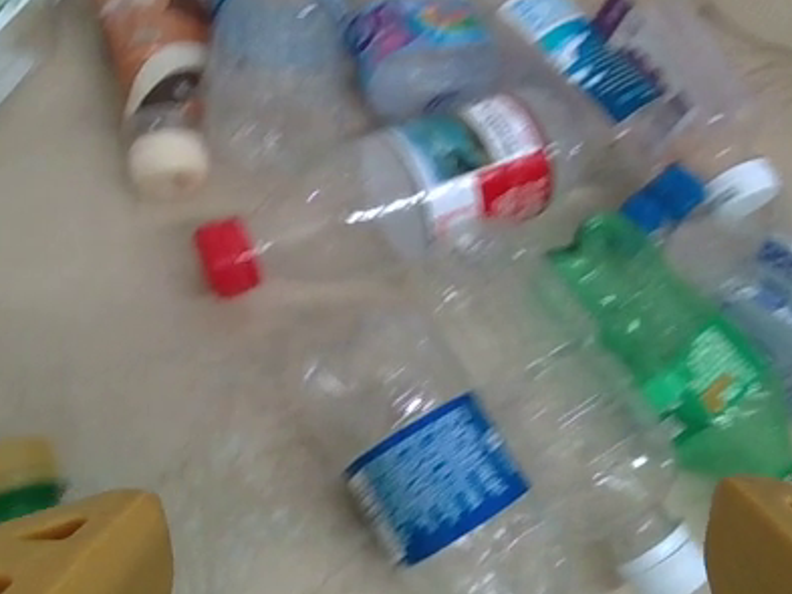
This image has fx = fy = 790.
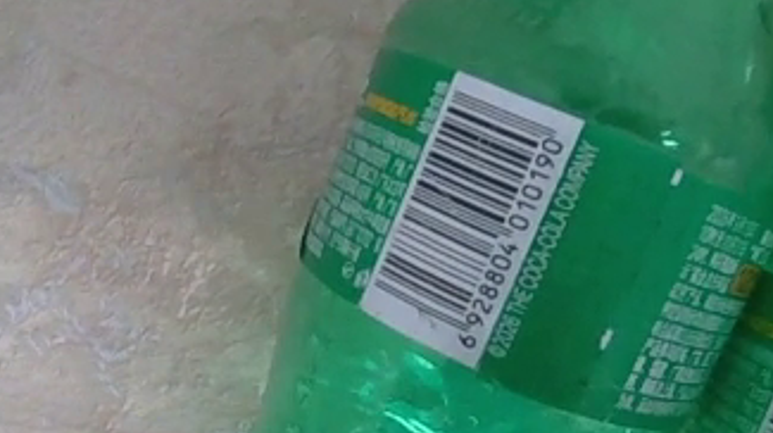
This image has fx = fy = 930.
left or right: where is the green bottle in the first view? left
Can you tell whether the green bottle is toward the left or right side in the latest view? right
